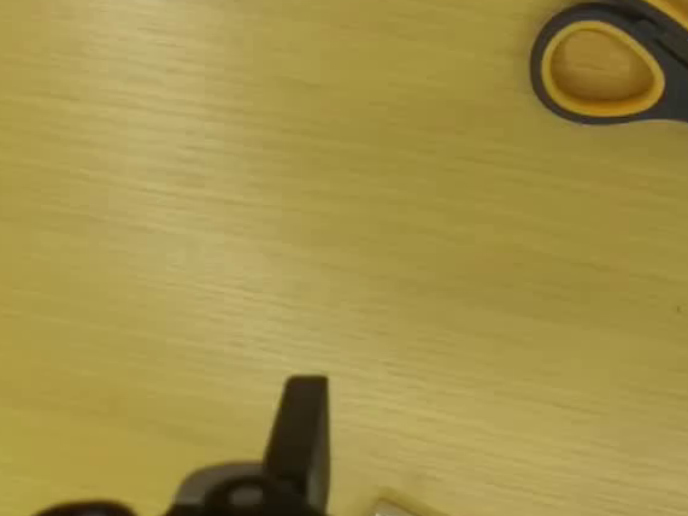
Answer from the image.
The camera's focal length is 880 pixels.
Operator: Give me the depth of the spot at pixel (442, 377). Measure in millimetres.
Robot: 388 mm
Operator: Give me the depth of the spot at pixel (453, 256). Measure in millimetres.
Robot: 359 mm
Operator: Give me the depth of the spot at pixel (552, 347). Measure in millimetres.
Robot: 368 mm
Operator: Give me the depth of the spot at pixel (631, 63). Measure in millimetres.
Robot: 303 mm
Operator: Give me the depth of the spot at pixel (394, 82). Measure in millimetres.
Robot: 330 mm
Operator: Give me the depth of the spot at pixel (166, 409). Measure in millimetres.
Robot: 432 mm
